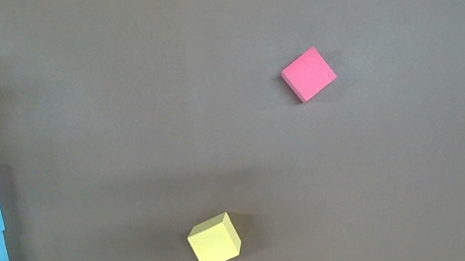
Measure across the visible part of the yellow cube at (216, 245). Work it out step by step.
Physical size ≈ 6.8 cm
Edges: (205, 222), (224, 260)
Size in the image = √((224 − 205)² + (260 − 222)²) = 42 px
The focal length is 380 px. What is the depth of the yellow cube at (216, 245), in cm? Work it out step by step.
Distance from the camera = focal length × physical size / size in the image = 380 × 6.8 / 42 = 61.5 cm
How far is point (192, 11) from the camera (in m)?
0.614
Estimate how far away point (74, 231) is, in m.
0.657
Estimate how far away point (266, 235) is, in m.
0.656
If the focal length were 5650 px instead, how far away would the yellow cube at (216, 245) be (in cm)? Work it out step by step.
Distance from the camera = focal length × physical size / size in the image = 5650 × 6.8 / 42 = 914.8 cm
